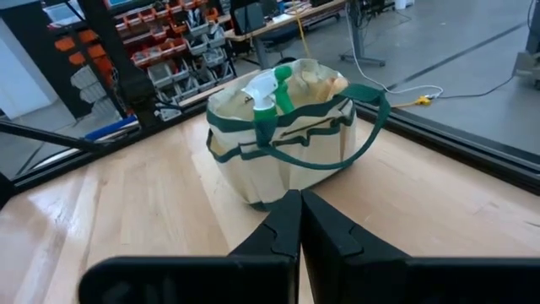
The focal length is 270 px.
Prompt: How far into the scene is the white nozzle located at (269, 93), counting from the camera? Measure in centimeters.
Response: Approx. 32.4 centimeters

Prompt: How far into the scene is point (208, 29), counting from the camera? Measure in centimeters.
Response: Approx. 214.4 centimeters

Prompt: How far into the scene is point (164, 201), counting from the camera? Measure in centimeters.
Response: Approx. 45.7 centimeters

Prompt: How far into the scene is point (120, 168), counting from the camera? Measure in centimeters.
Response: Approx. 60.8 centimeters

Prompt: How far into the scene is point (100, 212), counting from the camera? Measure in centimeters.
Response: Approx. 48.1 centimeters

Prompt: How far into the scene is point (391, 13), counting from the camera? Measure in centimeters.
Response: Approx. 461.5 centimeters

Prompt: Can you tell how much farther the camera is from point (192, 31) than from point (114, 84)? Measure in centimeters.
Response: Approx. 138.0 centimeters

